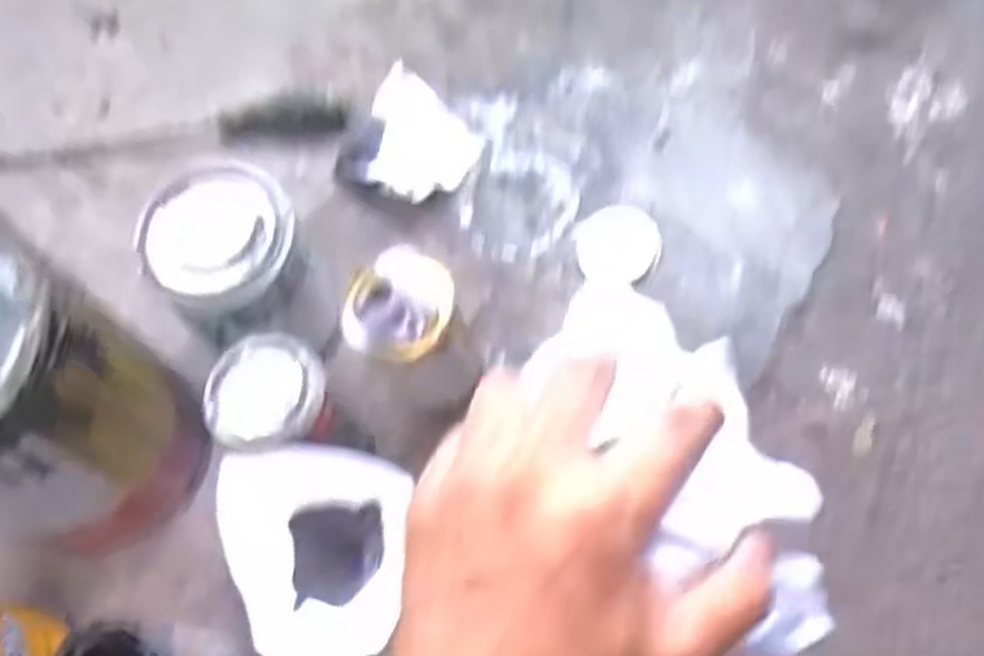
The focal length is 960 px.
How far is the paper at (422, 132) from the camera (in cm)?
78.6
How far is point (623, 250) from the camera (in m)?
0.763
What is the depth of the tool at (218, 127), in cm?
80.7
